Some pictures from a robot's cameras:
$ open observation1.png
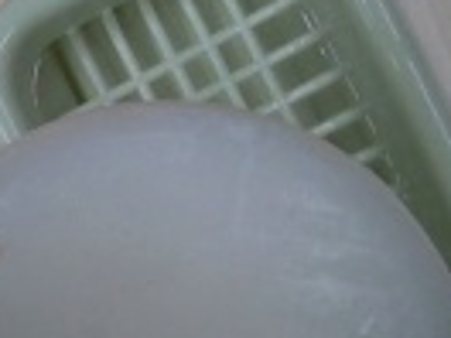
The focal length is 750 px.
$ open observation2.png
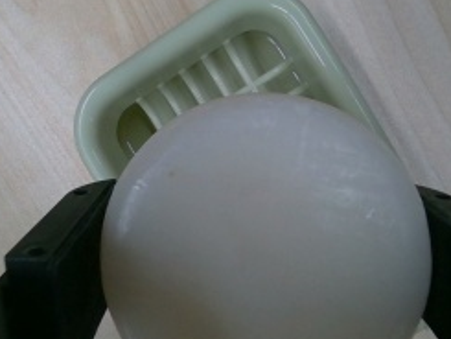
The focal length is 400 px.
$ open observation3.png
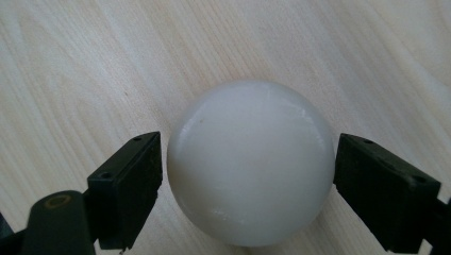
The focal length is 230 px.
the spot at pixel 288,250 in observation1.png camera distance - 7.4 centimeters
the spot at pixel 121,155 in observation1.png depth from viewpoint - 7.4 centimeters
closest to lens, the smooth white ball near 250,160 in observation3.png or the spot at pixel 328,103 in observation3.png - The smooth white ball near 250,160 in observation3.png
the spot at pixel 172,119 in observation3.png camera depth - 11.9 centimeters
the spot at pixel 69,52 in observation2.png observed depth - 15.7 centimeters
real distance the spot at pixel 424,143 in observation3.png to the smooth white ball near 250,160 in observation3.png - 9.7 centimeters
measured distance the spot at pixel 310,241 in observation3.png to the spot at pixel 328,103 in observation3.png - 7.3 centimeters
